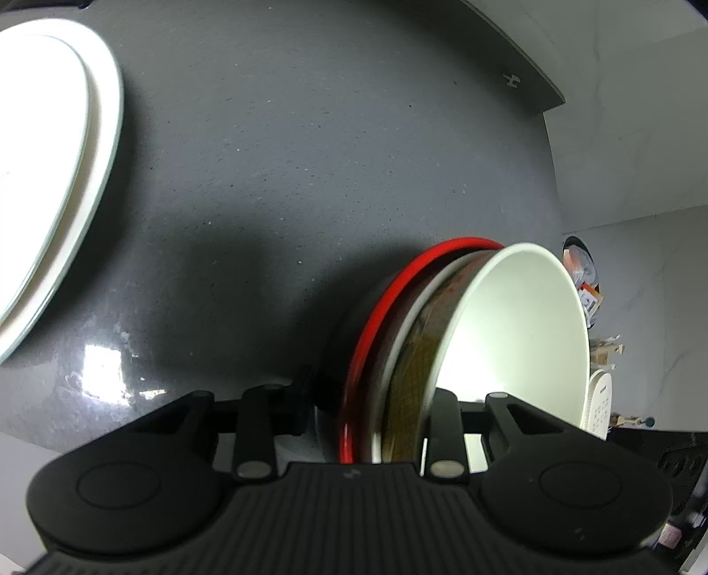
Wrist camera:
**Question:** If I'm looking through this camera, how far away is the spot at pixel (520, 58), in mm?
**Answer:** 329

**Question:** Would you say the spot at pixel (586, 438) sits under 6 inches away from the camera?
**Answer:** yes

